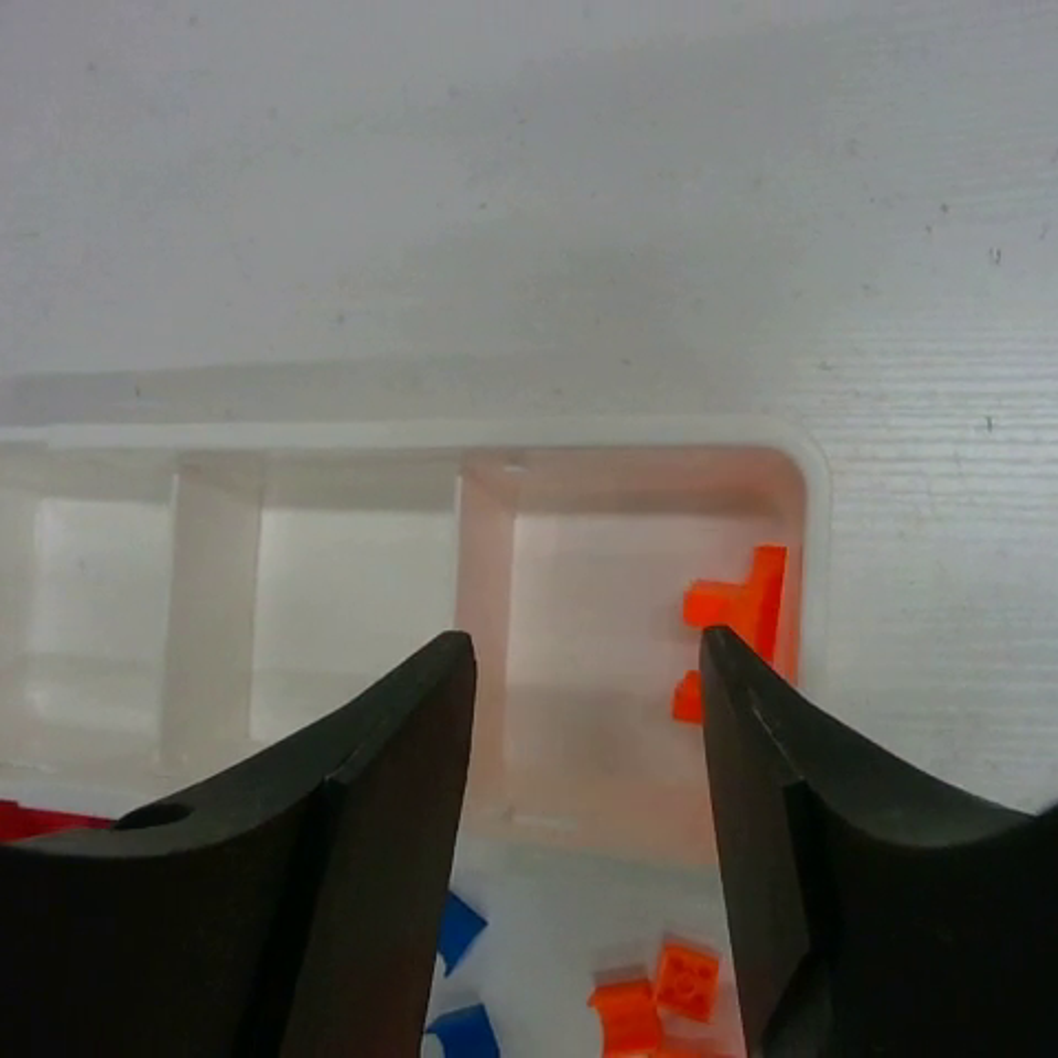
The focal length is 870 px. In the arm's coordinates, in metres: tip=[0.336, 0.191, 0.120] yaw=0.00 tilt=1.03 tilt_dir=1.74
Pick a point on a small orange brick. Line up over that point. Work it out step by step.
Small orange brick: at (688, 975)
Going straight down, the gripper lands at: (691, 649)
Gap right in the picture: about -0.003 m
Gap up in the picture: about -0.087 m
Picture right, in the arm's axes = (cos(yaw), sin(yaw)) = (cos(0.00), sin(0.00)) = (1.000, 0.000)
Picture up, in the arm's axes = (-sin(yaw), cos(yaw)) = (0.000, 1.000)
Move = gap right * picture right + gap up * picture up = -0.003 * (1.000, 0.000) + (-0.087) * (0.000, 1.000) = (-0.003, -0.087) m
Target = tip + move = (0.336, 0.191) + (-0.003, -0.087) = (0.333, 0.104) m
Distance to move = sqrt((-0.003)^2 + (-0.087)^2) = 0.087 m
Lined up to begin with (within 0.02 m)? 0.087 >= 0.02, so no
